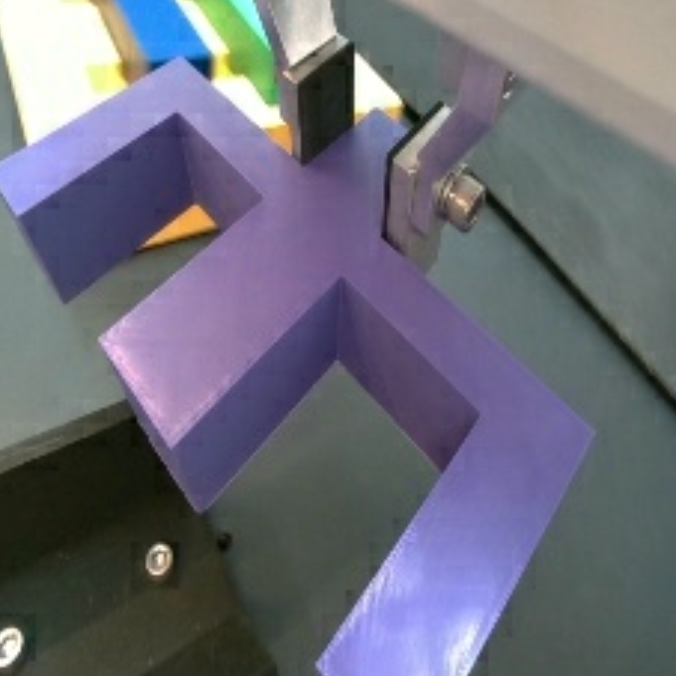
Estimate depth: point x=534, y=379.
[a] 11 cm
[b] 16 cm
[a] 11 cm
Estimate depth: point x=126, y=266.
[a] 7 cm
[b] 13 cm
[c] 27 cm
[d] 55 cm
[c] 27 cm
Estimate depth: point x=230, y=522.
[a] 12 cm
[b] 20 cm
[b] 20 cm
Estimate depth: point x=260, y=394.
[a] 12 cm
[b] 26 cm
[a] 12 cm
Estimate depth: point x=189, y=606.
[a] 33 cm
[b] 9 cm
[c] 18 cm
[d] 5 cm
[c] 18 cm
